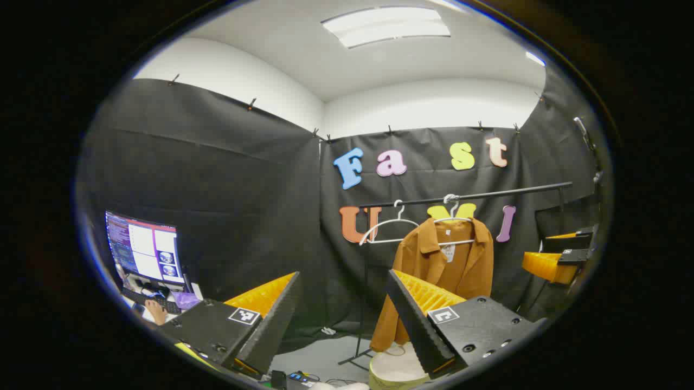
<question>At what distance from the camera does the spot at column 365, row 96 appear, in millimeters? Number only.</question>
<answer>1948</answer>
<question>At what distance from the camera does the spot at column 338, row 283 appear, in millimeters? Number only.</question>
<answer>1181</answer>
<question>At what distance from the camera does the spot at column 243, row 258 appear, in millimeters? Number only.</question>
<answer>782</answer>
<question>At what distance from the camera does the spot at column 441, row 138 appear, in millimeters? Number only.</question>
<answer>1097</answer>
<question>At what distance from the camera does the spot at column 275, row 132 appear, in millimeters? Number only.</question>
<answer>1021</answer>
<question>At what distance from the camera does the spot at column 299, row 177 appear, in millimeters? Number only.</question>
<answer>1199</answer>
